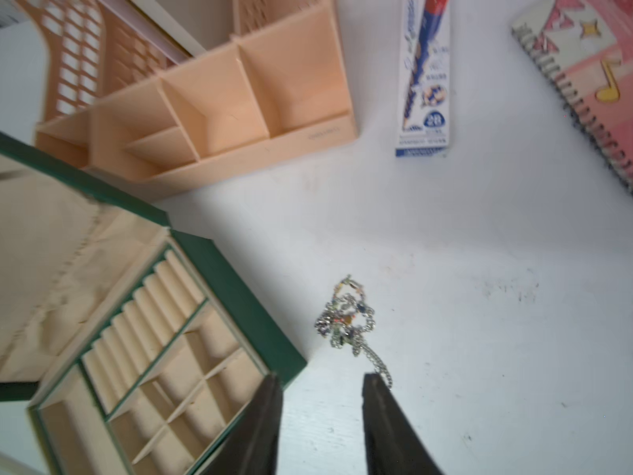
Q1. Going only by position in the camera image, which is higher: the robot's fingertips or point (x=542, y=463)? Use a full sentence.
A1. In the camera image, the robot's fingertips appear higher than point (x=542, y=463).

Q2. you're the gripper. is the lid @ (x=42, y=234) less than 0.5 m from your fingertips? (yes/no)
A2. Yes

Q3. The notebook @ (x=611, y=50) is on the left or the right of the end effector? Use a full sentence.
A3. Relative to my fingers, the notebook @ (x=611, y=50) is on my right.

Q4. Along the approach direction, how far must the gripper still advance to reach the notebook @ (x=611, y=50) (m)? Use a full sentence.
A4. In the pointing direction, the distance still to close between the jaws and the notebook @ (x=611, y=50) is 0.205 m.

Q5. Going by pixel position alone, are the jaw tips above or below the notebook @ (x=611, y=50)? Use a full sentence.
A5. The jaw tips appear below the notebook @ (x=611, y=50) in the frame.

